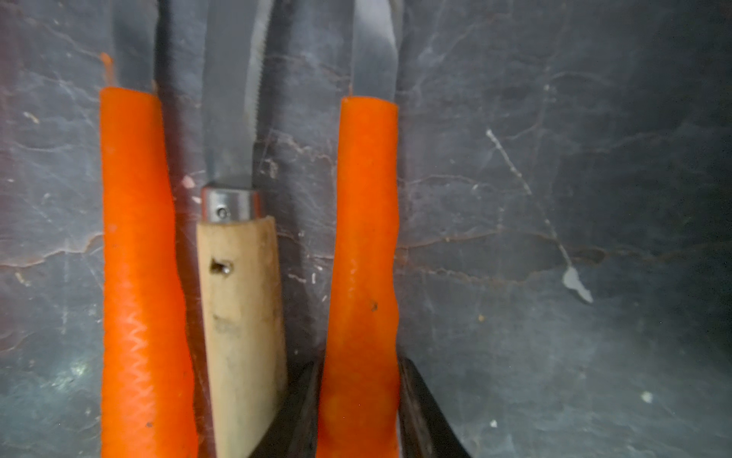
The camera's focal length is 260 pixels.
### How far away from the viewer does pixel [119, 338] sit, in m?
Around 0.076 meters.

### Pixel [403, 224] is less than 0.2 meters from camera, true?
Yes.

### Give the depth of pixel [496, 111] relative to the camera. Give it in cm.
Around 7.7 centimeters.

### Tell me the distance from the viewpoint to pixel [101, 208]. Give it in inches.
Around 3.3 inches.

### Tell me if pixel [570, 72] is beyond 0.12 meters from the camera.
No.

